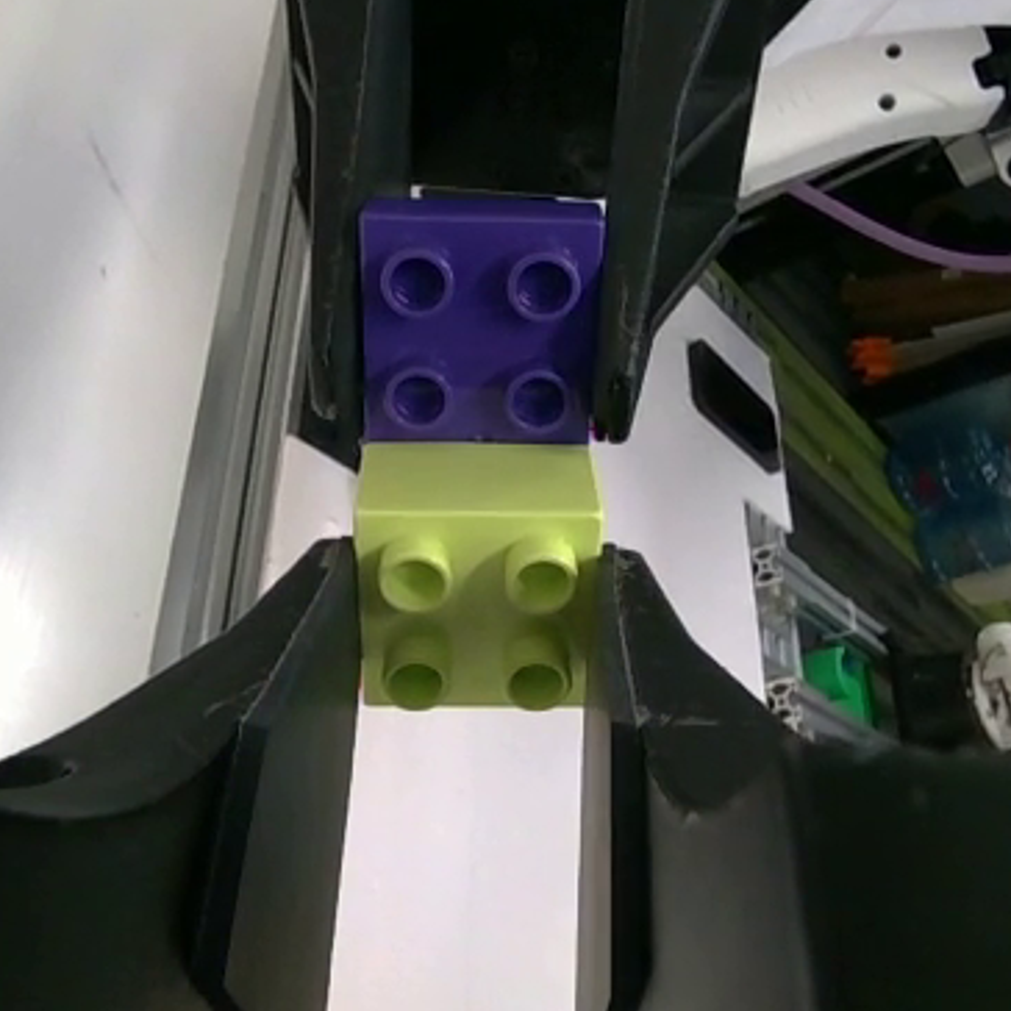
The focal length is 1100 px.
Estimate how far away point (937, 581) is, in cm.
442.7
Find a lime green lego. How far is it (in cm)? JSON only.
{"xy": [476, 534], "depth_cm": 13.8}
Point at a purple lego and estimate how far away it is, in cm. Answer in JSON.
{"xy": [481, 293], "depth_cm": 14.6}
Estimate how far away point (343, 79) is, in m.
0.15
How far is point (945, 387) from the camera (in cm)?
448.9
